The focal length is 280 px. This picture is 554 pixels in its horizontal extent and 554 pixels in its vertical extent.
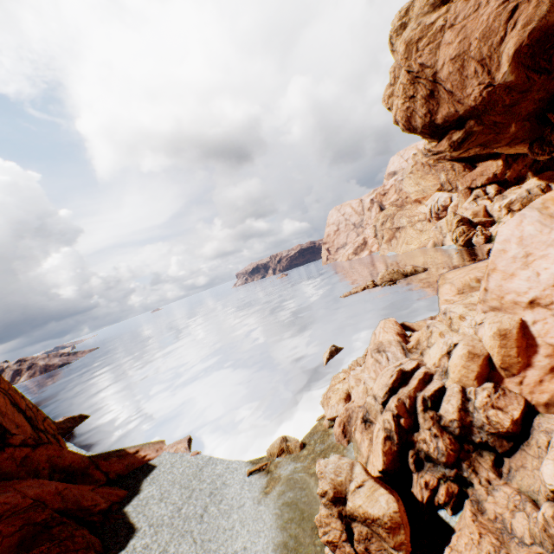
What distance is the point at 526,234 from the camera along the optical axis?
34.1 ft

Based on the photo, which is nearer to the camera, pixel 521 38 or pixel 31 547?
pixel 31 547

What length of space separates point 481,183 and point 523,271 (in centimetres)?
6869

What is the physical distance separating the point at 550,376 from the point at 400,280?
45475mm

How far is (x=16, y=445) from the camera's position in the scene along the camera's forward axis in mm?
18578

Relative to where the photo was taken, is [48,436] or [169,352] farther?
[169,352]

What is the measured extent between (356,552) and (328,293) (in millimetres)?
57911

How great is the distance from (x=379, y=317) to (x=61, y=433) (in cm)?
4361

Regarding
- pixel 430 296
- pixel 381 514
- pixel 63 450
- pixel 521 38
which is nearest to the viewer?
pixel 381 514

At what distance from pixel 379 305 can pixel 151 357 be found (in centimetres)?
5466

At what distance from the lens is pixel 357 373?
58.7 ft

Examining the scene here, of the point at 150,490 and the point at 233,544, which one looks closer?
the point at 233,544

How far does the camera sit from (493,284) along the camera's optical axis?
36.8 feet

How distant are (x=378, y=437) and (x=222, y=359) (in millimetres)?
34823

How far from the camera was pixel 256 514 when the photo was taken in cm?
1327

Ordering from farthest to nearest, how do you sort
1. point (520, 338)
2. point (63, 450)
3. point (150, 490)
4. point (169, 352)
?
point (169, 352)
point (63, 450)
point (150, 490)
point (520, 338)

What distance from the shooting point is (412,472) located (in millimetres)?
11250

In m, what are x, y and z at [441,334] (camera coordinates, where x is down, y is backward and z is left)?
(2.85, -13.72, -8.17)

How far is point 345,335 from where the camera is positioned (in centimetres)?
3500

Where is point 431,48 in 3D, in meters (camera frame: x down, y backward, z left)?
(-26.50, -32.19, -17.95)

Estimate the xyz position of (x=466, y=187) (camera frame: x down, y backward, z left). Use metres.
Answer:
(-21.29, -65.81, -44.94)

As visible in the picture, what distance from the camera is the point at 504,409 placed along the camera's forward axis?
1055 cm

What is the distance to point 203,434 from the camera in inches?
949
